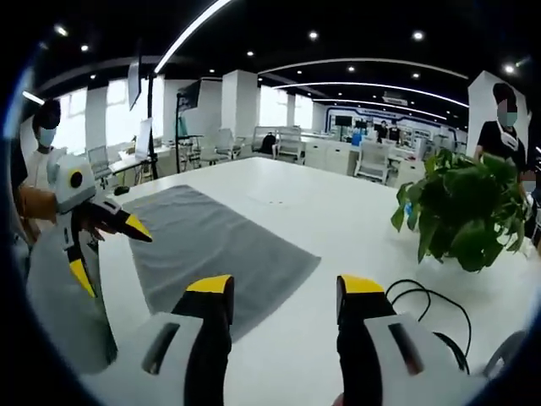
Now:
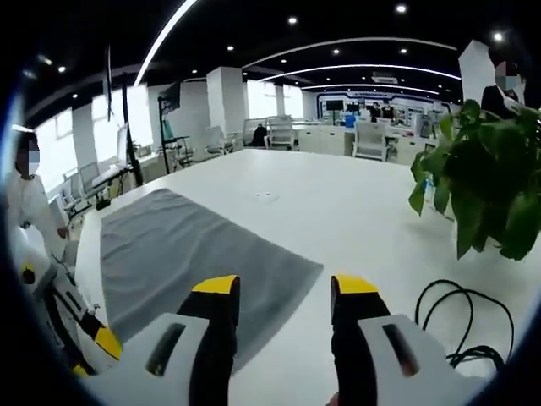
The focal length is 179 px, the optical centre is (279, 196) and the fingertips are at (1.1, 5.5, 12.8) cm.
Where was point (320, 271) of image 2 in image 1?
[318, 262]
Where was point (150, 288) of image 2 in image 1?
[185, 266]
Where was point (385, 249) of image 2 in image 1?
[367, 253]
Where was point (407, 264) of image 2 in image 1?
[382, 265]
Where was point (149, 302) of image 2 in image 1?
[185, 277]
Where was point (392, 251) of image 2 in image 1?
[372, 255]
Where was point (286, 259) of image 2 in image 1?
[293, 251]
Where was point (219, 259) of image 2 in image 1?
[244, 248]
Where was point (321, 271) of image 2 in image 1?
[319, 261]
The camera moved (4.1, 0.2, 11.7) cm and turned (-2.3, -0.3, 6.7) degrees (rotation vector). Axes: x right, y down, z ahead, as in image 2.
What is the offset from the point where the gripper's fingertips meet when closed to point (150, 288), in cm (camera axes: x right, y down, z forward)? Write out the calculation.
Match in image 1: (185, 266)
Lens distortion: too large to triangulate
Depth: about 21.4 cm
Right of the camera: about -21.9 cm
Down from the camera: about 15.5 cm
From the fingertips = (right, down, depth) - fingertips = (-21.9, 15.5, 21.4) - (1.1, 5.5, 12.8) = (-23.0, 10.0, 8.6) cm
Between the fingers? no
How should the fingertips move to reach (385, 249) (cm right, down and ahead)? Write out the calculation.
Match in image 1: (367, 253)
Lens distortion: too large to triangulate
Depth: about 27.1 cm
Right of the camera: about 18.9 cm
Down from the camera: about 9.6 cm
From the fingertips = (right, down, depth) - fingertips = (18.9, 9.6, 27.1) - (1.1, 5.5, 12.8) = (17.8, 4.1, 14.3) cm
Between the fingers? no
